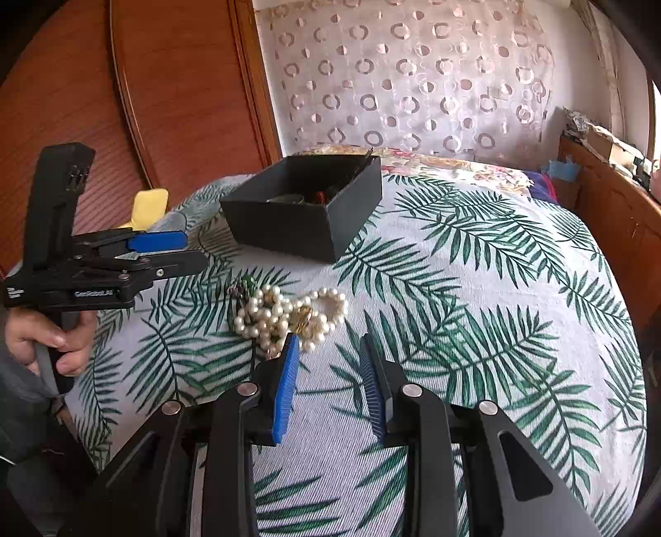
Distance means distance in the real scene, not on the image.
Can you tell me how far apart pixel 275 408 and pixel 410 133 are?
2.14 meters

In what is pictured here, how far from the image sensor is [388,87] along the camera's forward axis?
151.2 centimetres

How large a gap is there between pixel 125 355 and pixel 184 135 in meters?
1.02

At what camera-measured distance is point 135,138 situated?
60.8 cm

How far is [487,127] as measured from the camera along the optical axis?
4.586 ft

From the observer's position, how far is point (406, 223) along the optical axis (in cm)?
24.9

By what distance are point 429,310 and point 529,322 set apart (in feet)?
0.27

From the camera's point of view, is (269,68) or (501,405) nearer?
(501,405)

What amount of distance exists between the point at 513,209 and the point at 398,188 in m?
0.15

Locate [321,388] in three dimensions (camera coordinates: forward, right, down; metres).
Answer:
(0.140, -0.004, 0.064)

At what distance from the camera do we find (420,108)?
1.54 meters

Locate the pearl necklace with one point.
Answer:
(289, 316)

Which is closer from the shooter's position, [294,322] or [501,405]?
[501,405]

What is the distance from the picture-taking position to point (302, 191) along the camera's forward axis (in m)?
0.32

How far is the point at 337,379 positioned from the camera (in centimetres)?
14.3

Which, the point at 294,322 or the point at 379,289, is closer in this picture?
the point at 294,322

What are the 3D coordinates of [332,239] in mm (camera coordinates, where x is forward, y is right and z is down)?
(199, 3, -31)

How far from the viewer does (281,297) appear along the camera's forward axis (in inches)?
7.20

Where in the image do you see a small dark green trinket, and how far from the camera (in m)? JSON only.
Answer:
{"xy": [244, 287], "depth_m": 0.206}
